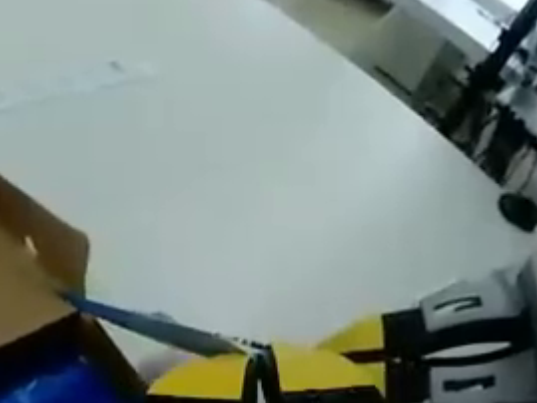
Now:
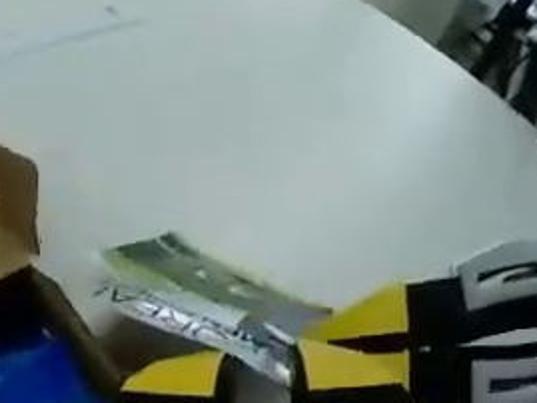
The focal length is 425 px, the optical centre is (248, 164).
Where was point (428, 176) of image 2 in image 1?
[390, 232]
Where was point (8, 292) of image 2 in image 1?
[59, 329]
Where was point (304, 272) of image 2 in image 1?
[279, 314]
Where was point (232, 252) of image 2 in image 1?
[220, 296]
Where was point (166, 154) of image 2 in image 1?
[166, 208]
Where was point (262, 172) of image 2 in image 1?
[247, 227]
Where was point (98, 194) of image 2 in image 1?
[109, 241]
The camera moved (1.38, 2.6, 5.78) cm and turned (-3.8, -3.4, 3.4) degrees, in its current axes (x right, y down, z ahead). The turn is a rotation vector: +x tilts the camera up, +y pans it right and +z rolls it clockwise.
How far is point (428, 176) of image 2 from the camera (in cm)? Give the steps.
Same point in image 1: (390, 232)
Lens distortion: too large to triangulate
Estimated depth ≈ 40.7 cm
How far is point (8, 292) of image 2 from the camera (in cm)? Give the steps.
Same point in image 1: (59, 329)
Lens distortion: too large to triangulate
Estimated depth ≈ 14.1 cm
